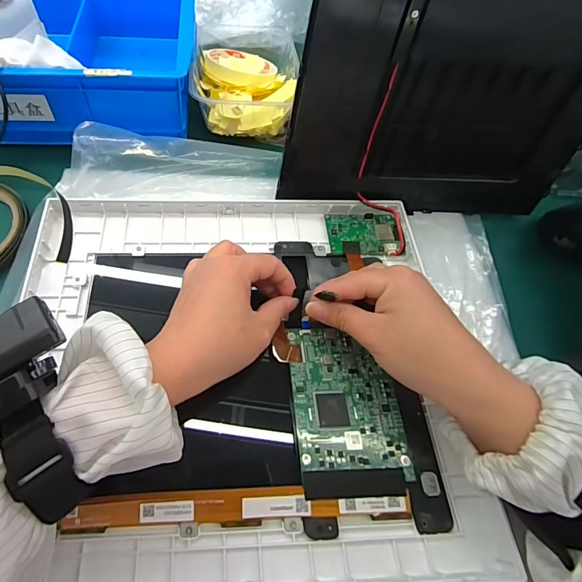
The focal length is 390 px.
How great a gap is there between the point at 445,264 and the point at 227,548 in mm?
262

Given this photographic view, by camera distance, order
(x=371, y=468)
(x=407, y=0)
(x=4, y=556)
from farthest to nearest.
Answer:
(x=371, y=468) > (x=407, y=0) > (x=4, y=556)

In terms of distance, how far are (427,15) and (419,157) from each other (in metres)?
0.111

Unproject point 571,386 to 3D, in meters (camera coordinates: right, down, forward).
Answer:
(0.135, 0.043, 0.228)

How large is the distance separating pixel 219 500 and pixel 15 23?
391mm

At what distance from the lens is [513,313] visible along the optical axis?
355mm

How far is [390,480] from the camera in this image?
0.271 m

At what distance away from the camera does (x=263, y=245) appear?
325mm

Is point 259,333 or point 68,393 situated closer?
point 68,393

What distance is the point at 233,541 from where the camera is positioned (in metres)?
0.247

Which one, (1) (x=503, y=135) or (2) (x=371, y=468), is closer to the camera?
(2) (x=371, y=468)

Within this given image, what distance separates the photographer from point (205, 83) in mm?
373

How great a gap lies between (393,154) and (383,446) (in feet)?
0.700

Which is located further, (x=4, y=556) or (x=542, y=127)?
(x=542, y=127)

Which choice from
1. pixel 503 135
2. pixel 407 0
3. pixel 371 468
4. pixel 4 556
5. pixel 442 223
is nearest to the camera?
pixel 4 556

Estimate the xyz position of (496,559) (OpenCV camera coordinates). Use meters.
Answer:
(0.113, 0.149, 0.276)

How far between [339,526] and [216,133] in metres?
0.334

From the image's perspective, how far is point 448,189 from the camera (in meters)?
0.360

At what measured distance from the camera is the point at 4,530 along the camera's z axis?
17.1 centimetres

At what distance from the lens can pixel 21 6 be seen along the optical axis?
0.266m

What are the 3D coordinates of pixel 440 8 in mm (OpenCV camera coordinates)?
(93, -178, 233)

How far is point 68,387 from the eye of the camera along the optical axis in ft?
0.630

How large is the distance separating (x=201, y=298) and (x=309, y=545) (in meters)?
0.154
